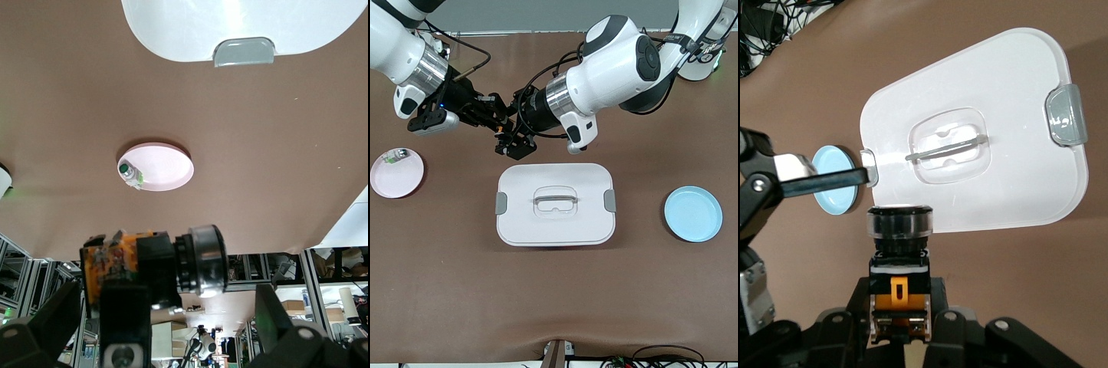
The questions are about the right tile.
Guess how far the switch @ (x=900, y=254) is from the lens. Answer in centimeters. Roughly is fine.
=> Roughly 14cm.
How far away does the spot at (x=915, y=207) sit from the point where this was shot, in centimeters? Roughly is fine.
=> Roughly 14cm from the viewpoint.
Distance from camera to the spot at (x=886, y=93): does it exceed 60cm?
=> no
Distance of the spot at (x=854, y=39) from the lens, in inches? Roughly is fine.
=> 27in or so.
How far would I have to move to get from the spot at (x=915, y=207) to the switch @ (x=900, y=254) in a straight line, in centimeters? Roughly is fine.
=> 2cm
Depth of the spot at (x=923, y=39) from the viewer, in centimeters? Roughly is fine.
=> About 59cm.
